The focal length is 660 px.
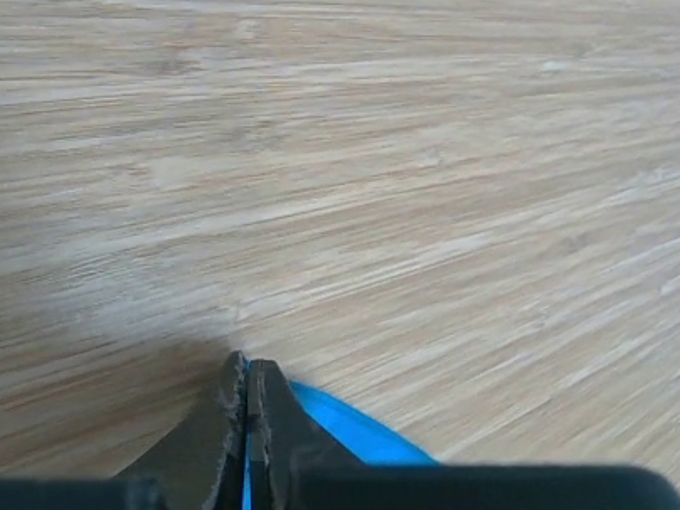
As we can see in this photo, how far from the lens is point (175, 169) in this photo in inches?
5.47

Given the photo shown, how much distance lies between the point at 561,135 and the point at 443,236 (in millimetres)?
72

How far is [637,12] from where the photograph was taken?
27.5 centimetres

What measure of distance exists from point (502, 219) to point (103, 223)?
13.5 centimetres

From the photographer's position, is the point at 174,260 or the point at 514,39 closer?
the point at 174,260

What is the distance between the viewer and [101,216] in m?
0.128

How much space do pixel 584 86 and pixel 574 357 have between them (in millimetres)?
99

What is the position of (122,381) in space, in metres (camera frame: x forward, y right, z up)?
(0.132, -0.045, -0.026)

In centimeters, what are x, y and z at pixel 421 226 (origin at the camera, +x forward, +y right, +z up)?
(19.4, 2.3, 0.8)

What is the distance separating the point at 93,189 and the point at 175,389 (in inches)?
1.83

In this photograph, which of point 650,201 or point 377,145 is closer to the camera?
point 377,145

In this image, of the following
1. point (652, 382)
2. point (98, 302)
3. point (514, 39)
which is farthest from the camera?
point (652, 382)

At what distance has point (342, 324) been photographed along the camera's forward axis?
0.572 ft

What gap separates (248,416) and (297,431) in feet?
0.045

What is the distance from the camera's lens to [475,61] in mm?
207

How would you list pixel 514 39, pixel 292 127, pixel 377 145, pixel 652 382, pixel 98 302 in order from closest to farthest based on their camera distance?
pixel 98 302, pixel 292 127, pixel 377 145, pixel 514 39, pixel 652 382

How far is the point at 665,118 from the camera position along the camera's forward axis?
0.298 m

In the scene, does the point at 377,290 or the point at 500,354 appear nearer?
the point at 377,290

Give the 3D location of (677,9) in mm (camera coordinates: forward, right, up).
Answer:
(299, 141, 103)

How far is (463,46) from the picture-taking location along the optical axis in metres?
0.203

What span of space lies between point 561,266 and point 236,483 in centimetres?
19.4

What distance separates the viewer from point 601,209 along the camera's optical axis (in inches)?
10.41

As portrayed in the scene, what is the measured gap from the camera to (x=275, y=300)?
0.521 feet
